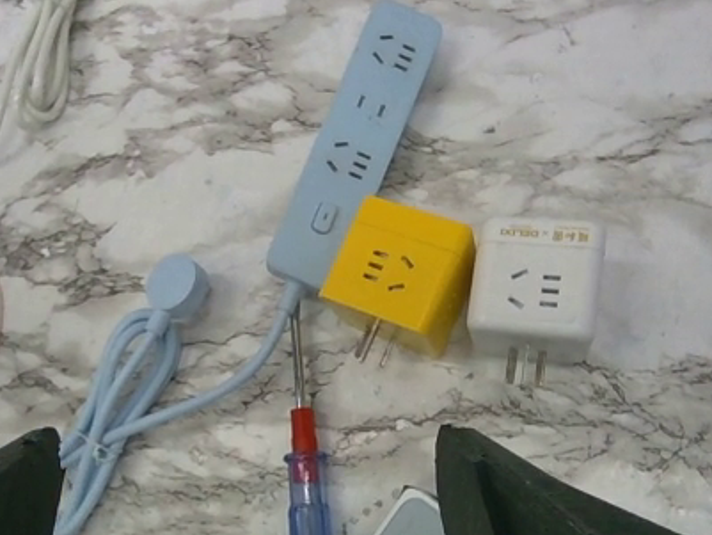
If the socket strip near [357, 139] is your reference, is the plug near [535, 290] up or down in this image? down
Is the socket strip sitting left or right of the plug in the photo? left
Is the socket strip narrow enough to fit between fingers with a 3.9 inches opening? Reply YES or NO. YES
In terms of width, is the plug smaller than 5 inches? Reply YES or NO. YES
